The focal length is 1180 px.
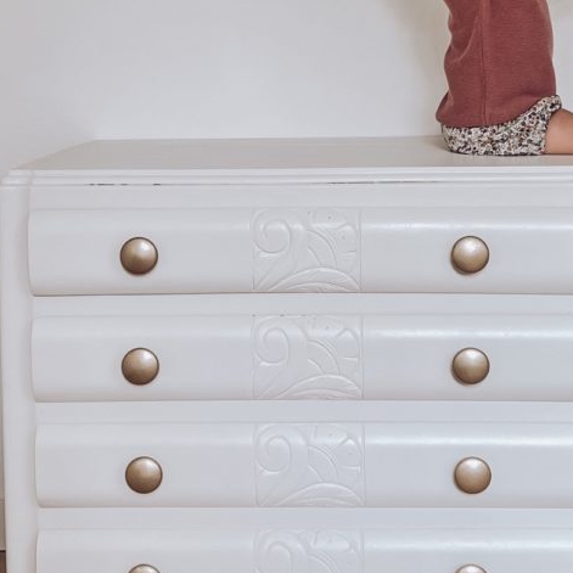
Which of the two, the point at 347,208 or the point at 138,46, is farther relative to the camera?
the point at 138,46

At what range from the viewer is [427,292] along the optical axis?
1548 mm

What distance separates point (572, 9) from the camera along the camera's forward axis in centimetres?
195

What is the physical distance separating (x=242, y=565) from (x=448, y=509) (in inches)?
11.2

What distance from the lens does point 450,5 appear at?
67.9 inches

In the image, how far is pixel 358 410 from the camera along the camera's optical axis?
157 cm

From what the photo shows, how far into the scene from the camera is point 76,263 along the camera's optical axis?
157 centimetres

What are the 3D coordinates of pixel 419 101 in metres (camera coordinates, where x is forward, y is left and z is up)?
(2.00, -0.23, 0.32)

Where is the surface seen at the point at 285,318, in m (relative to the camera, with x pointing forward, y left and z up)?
(1.56, 0.00, -0.04)

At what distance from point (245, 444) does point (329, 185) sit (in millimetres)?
360

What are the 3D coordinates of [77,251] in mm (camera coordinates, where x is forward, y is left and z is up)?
(1571, 275, 47)

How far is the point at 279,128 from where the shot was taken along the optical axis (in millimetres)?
2026

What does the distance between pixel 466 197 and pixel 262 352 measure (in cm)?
34

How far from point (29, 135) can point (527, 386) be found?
996 millimetres

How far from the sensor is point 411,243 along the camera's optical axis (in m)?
1.53

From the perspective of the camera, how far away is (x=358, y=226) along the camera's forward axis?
5.04 ft

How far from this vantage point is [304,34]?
199 cm

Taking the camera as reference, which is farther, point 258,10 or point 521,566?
point 258,10

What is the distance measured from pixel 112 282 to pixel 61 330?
0.31 feet

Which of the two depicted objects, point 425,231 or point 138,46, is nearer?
point 425,231

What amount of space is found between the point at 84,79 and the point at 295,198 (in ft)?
2.11
